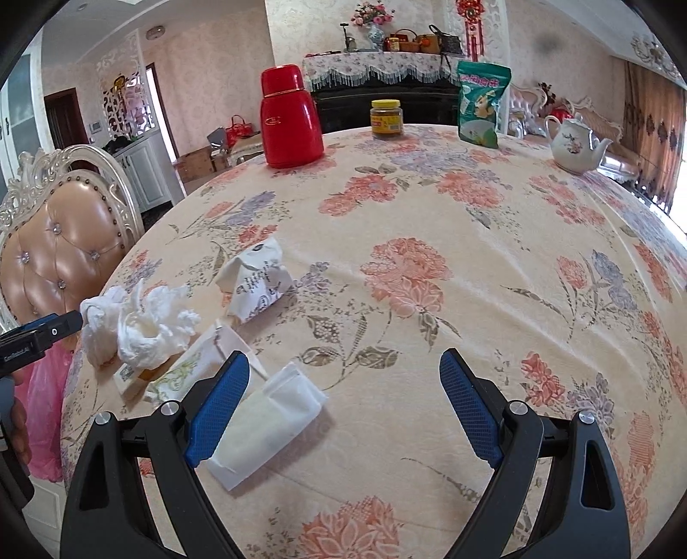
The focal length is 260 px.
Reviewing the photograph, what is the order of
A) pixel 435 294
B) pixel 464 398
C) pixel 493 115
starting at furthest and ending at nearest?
pixel 493 115 > pixel 435 294 > pixel 464 398

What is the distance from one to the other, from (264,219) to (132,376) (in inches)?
10.77

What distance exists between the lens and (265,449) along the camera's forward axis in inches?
5.16

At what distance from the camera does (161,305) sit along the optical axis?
0.617 ft

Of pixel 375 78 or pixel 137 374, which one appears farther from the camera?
pixel 375 78

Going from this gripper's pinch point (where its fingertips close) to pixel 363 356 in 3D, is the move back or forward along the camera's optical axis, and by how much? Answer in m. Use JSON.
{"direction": "forward", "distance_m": 0.067}

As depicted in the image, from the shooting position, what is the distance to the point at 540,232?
28.4 centimetres

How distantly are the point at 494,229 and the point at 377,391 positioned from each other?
25.5cm

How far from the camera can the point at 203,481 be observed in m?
0.127

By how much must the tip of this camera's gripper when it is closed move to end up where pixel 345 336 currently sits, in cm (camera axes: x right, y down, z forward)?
(-0.1, 0.5, 8.2)

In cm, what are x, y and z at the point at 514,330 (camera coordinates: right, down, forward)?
(14.5, 4.0, 19.1)

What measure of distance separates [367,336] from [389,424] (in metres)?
0.074

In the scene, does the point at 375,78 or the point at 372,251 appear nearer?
the point at 372,251

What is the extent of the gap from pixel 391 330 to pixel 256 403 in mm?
119

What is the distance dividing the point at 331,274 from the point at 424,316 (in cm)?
10.3

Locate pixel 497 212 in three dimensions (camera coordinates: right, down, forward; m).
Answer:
(0.220, -0.103, 0.326)

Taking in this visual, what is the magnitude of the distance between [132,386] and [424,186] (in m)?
0.466

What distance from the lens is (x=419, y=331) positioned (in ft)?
0.675

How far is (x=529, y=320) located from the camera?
0.640 feet

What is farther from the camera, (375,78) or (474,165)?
(375,78)

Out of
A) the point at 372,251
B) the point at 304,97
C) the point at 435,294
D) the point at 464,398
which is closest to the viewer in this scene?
the point at 464,398

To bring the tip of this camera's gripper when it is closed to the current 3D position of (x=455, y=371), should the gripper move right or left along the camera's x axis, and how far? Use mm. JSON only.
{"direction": "right", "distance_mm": 44}

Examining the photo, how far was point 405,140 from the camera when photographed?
61.6cm

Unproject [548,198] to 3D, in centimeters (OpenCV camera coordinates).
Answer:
(36.8, -15.5, 35.5)

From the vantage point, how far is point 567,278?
221mm

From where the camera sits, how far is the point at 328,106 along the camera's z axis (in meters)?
1.785

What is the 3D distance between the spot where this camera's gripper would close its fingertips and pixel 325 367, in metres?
0.070
